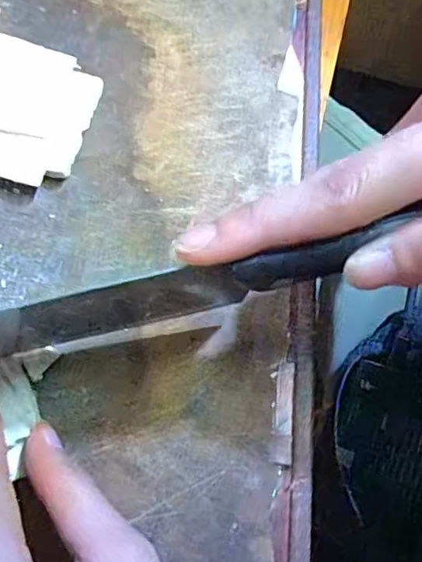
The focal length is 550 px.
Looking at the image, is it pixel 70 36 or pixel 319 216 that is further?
pixel 70 36

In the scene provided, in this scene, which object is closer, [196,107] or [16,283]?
[16,283]

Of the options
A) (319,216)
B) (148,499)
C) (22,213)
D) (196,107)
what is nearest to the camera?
(319,216)

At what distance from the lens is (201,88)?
0.250 meters

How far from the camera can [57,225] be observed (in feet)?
0.730

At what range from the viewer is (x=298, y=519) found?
19.6cm

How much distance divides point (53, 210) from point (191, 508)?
0.418ft

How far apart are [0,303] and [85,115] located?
0.090 metres

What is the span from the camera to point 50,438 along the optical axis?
0.611ft

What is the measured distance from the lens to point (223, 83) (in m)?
0.252

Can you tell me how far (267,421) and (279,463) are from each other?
15mm

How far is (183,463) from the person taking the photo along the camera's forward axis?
7.85 inches

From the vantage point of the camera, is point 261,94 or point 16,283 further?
point 261,94

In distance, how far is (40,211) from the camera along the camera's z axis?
22.4 centimetres

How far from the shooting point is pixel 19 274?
21.5cm

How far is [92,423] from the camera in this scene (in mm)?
201

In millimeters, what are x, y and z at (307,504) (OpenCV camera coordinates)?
(34, 79, 197)

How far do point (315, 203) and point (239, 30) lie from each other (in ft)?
0.532

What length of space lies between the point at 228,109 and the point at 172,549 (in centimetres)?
18.1

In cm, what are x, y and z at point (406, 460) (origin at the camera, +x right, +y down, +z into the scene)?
(10.5, 9.7, 30.1)

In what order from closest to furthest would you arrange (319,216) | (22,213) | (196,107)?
(319,216)
(22,213)
(196,107)

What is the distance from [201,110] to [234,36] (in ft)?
0.149

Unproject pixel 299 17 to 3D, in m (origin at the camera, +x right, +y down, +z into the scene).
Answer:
(0.043, -0.128, 0.264)
